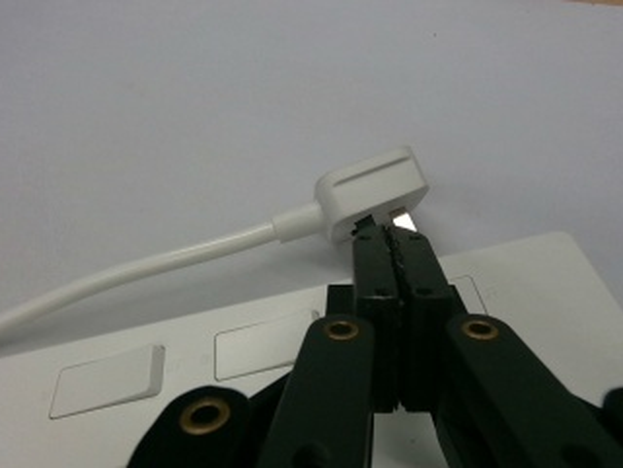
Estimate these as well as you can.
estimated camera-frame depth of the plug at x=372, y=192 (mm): 133
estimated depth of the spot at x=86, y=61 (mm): 299
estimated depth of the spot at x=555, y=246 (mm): 117
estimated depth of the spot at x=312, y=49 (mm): 258
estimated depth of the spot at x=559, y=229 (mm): 147
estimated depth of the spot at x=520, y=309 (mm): 107
